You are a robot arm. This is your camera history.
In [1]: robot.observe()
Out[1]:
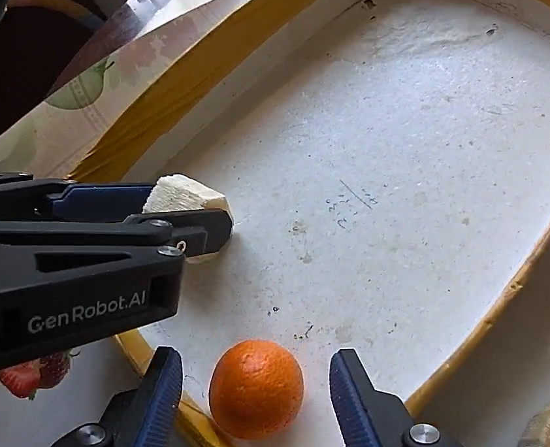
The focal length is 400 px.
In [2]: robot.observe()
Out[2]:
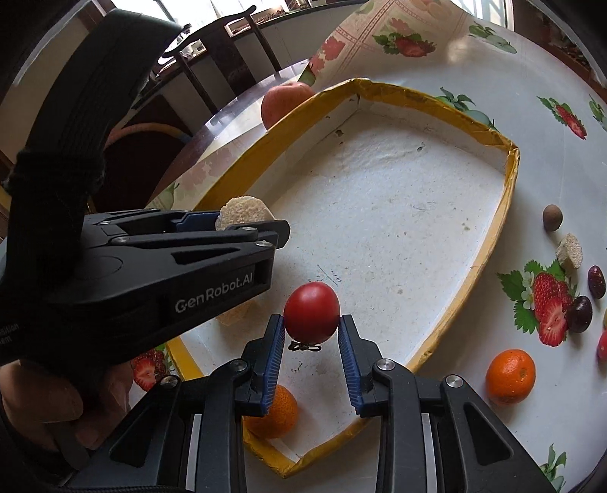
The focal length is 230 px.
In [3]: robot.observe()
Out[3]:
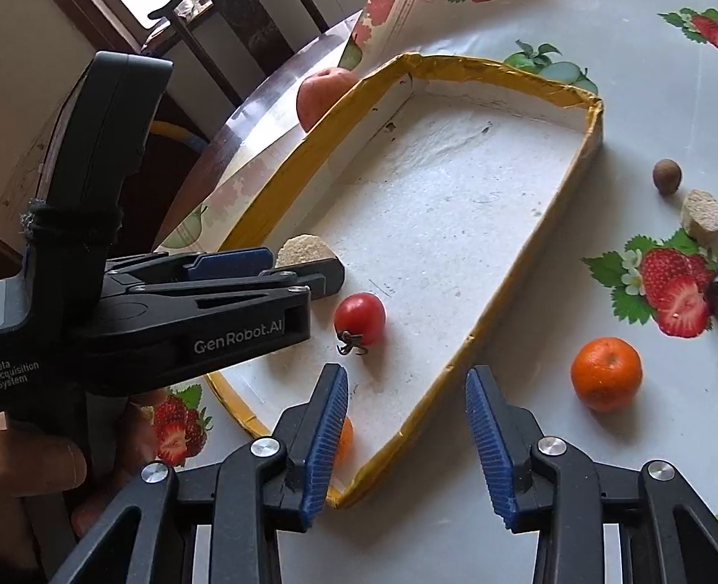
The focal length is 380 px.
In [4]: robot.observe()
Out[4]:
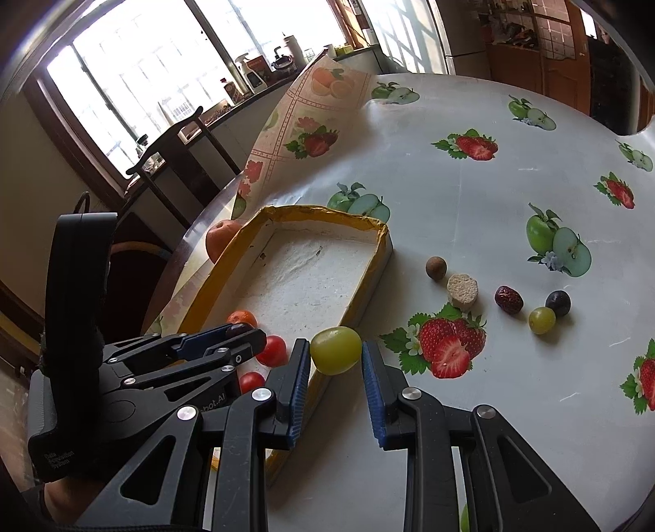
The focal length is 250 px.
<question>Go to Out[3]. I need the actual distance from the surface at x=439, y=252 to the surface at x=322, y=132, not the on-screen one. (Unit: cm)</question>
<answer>13.9 centimeters</answer>
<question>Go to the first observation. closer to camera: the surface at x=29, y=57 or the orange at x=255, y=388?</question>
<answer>the orange at x=255, y=388</answer>
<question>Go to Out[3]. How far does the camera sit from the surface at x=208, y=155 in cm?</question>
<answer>55.7 centimeters</answer>
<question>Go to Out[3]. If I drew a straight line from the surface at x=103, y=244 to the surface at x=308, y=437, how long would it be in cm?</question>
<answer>7.8 centimeters</answer>
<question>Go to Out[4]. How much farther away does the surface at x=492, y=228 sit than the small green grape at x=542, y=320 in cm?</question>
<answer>7.2 centimeters</answer>
